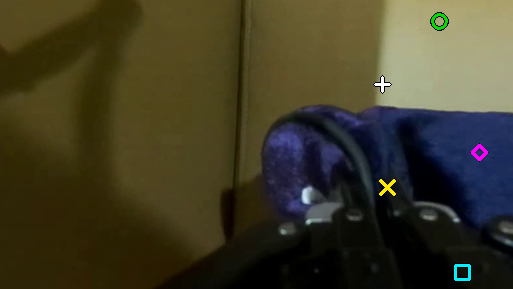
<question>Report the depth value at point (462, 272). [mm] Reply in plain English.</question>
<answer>Looking through the camera, point (462, 272) is about 97 millimeters away.</answer>
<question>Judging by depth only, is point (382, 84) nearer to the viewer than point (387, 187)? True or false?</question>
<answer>False</answer>
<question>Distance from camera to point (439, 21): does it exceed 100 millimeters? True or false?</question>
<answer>True</answer>
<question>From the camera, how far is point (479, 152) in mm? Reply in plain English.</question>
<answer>The distance from the camera to point (479, 152) is 161 millimeters.</answer>
